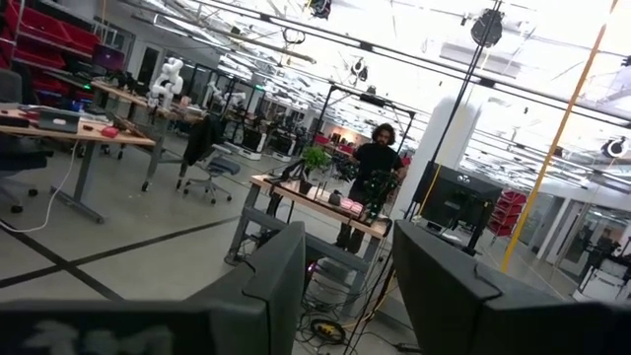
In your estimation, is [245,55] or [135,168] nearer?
[135,168]

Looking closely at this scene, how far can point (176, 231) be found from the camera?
10.037 feet

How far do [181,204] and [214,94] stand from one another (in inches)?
99.47

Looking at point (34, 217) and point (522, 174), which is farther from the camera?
point (522, 174)

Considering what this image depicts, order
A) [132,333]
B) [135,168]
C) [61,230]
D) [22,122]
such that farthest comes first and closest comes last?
[135,168], [61,230], [22,122], [132,333]

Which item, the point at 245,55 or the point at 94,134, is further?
the point at 245,55

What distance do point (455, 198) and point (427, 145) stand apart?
218.3cm

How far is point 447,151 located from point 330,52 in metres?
2.46

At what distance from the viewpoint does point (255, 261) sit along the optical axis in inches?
2.92

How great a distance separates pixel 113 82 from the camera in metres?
4.13

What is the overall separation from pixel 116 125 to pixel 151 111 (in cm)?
82.2

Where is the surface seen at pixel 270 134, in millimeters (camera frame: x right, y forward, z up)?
(-817, 5664, 781)

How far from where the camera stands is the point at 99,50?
13.890ft

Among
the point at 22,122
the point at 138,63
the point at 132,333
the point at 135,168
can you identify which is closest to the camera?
the point at 132,333

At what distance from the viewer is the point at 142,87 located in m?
4.09

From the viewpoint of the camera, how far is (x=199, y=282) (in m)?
2.43

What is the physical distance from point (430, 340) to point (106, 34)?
6.36 m

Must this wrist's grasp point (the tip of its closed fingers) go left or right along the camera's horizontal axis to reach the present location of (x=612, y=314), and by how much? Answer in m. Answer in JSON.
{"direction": "right", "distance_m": 0.022}

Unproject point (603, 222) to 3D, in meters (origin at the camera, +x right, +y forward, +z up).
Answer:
(4.466, 4.915, -0.679)

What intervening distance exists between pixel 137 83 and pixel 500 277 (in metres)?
4.84

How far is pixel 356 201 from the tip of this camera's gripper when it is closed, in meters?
2.76

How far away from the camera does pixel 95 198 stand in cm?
310.3

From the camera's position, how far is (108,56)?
13.985 feet

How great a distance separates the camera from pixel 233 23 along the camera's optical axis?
17.695 feet

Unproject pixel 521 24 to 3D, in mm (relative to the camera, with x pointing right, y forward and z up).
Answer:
(2210, 3417, 1671)

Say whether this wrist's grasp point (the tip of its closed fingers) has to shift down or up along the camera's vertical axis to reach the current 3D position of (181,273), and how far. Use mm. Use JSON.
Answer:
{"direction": "down", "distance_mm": 710}

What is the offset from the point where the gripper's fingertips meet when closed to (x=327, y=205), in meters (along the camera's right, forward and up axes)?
(0.080, 2.510, -0.202)
